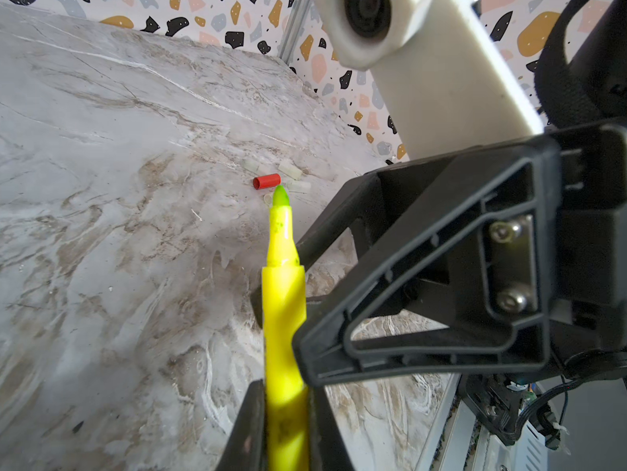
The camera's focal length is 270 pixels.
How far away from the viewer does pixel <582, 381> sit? about 0.304m
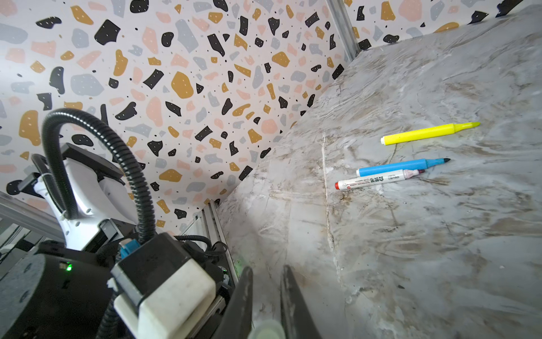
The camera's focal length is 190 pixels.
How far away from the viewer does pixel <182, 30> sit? about 0.512m
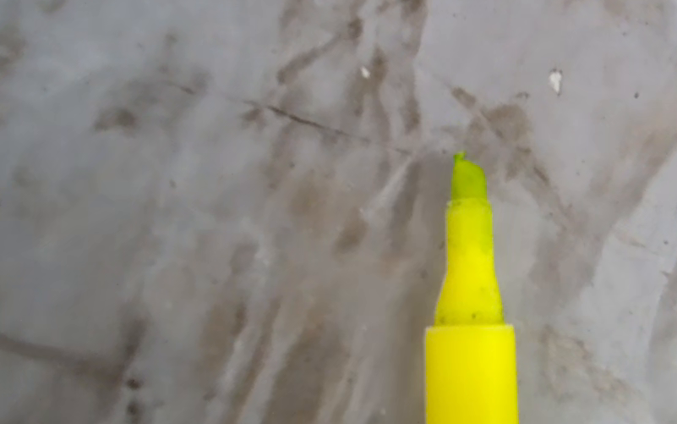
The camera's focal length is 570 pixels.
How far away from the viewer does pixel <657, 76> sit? about 0.105m
